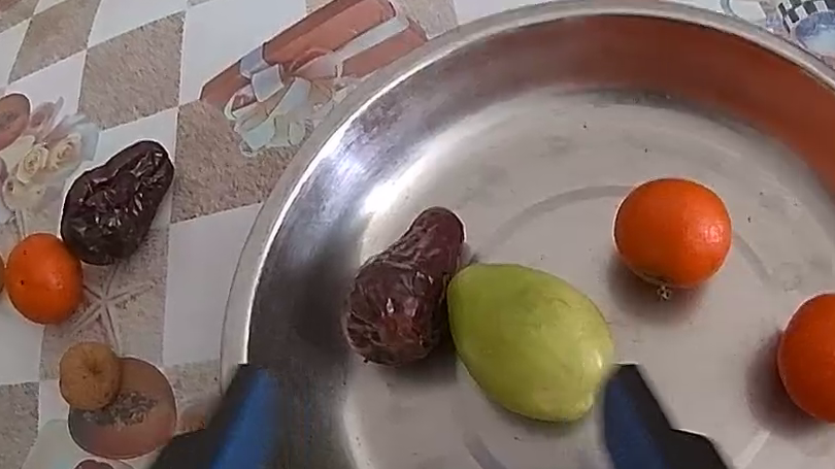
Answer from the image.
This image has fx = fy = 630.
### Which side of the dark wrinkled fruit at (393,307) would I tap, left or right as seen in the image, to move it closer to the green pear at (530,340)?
Left

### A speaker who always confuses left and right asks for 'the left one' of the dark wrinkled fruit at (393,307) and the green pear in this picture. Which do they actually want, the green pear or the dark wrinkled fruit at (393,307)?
The green pear

